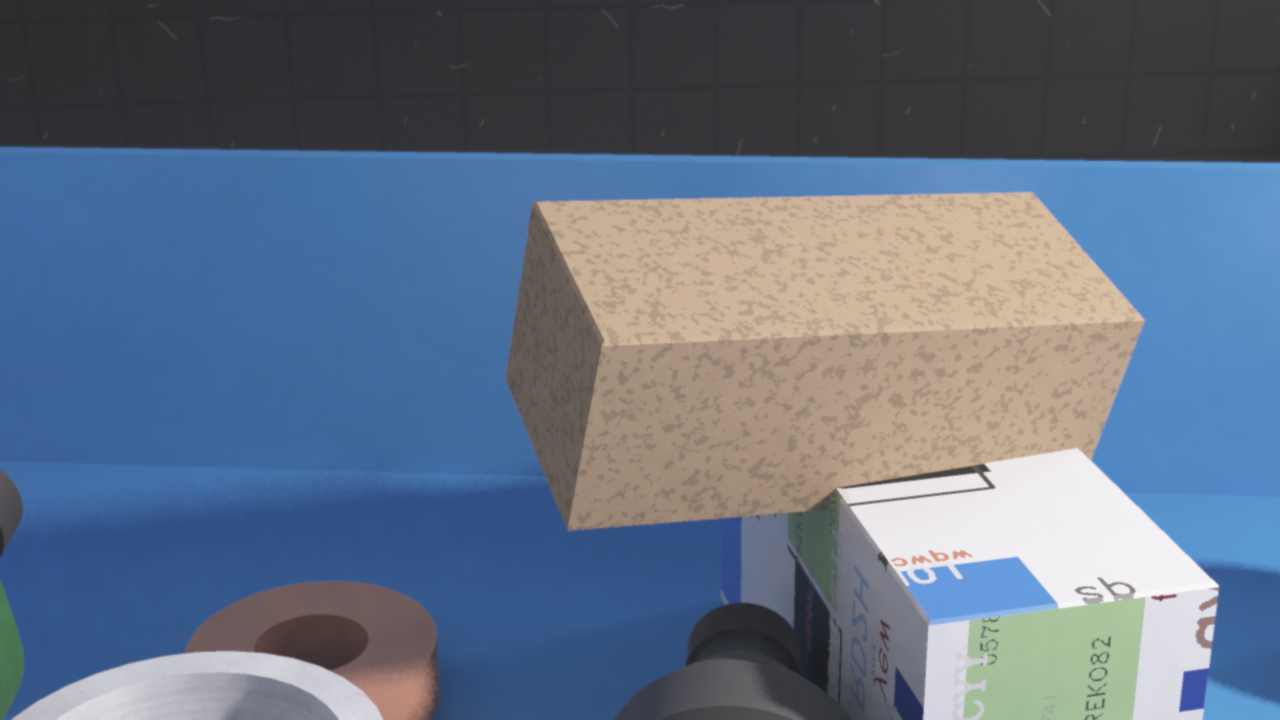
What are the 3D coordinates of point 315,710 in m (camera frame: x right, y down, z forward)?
(-0.079, 0.085, 0.453)

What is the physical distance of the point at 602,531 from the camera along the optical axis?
626mm

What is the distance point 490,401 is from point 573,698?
149mm

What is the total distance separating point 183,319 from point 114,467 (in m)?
0.065

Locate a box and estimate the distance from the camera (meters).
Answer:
[802, 347], 0.424 meters

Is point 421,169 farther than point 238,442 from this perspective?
No

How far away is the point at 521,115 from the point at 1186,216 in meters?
0.490

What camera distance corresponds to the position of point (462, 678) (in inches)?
21.43

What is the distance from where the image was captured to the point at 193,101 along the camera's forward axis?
100.9 cm

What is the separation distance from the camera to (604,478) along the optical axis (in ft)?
1.410

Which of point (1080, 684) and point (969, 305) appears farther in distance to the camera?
point (969, 305)

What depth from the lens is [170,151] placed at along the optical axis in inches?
24.90

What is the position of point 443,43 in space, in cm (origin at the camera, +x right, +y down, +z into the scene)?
(-10.6, -17.0, 100.5)

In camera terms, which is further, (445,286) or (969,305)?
(445,286)

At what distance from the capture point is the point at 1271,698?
529 mm

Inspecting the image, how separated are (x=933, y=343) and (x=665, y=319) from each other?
0.066 m

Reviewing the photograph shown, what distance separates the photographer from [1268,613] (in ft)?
1.875

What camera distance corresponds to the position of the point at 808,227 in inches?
18.16
